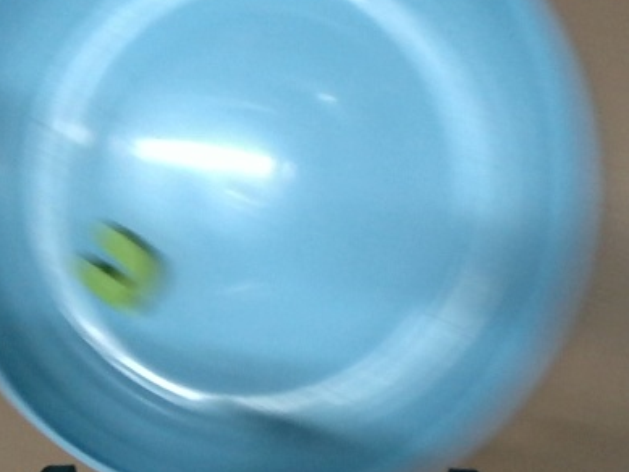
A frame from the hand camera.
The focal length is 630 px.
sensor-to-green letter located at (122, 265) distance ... 212 millimetres
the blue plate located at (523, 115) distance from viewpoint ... 189 millimetres
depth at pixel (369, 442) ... 198 millimetres
